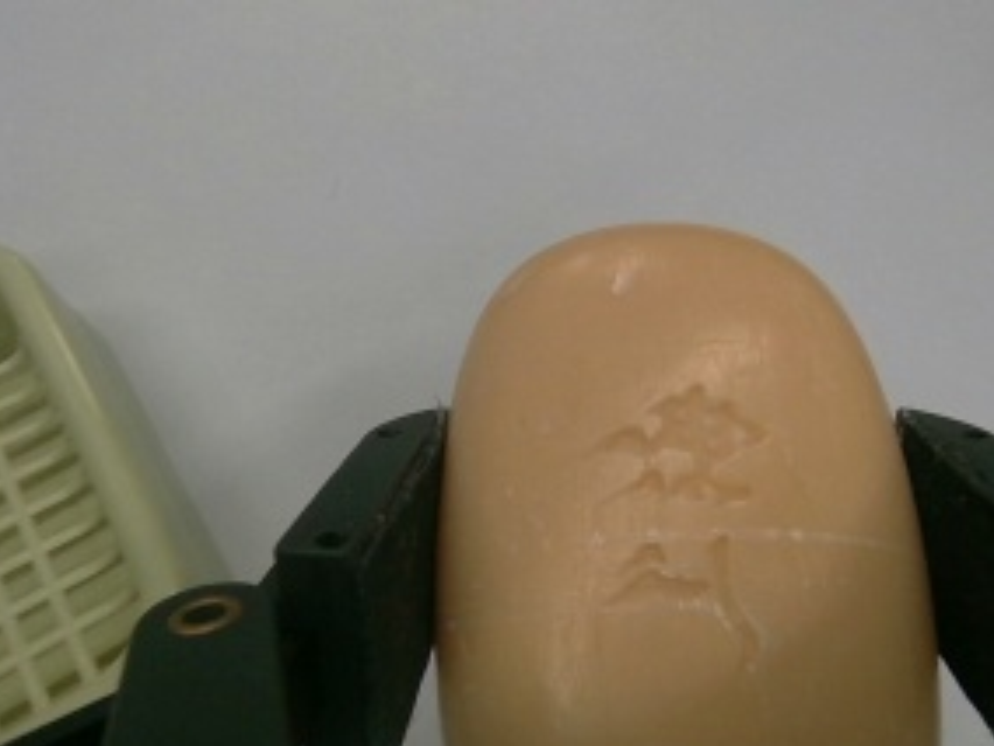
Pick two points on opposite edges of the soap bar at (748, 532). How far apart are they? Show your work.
Actual span ≈ 5.3 cm
Edges: (442, 532), (918, 532)
Span in pixels = 918 - 442 = 476 px
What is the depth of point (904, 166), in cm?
24.6
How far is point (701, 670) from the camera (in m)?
0.071
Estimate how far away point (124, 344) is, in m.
0.196
